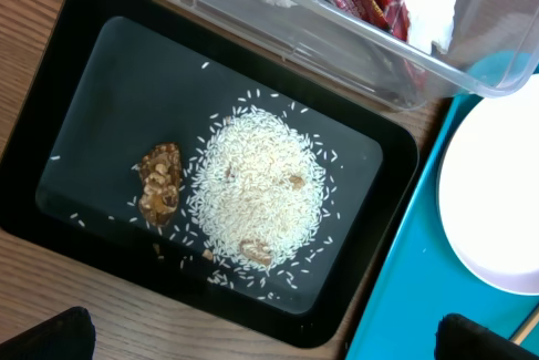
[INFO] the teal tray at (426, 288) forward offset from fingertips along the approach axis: 184 millimetres.
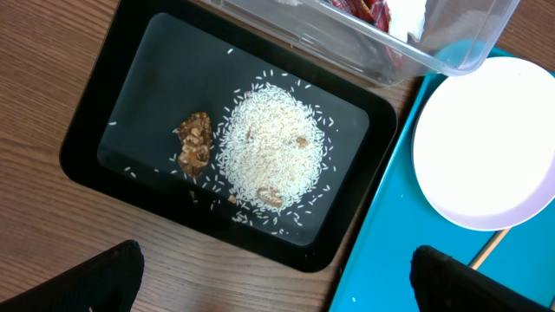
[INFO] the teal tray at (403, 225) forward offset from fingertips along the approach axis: 184 millimetres.
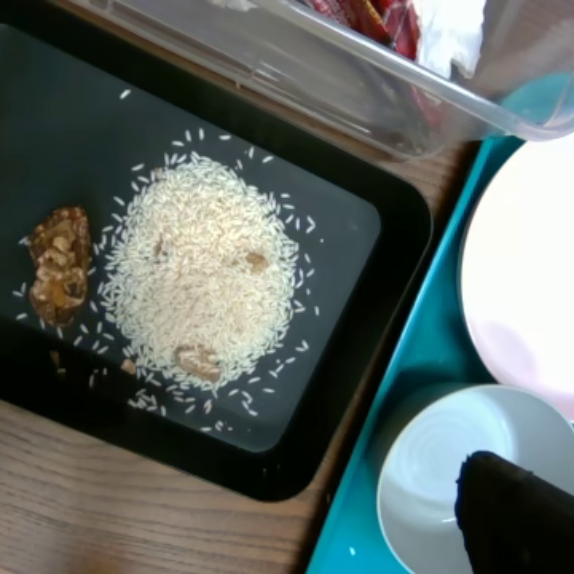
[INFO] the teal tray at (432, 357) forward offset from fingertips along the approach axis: 195 millimetres.
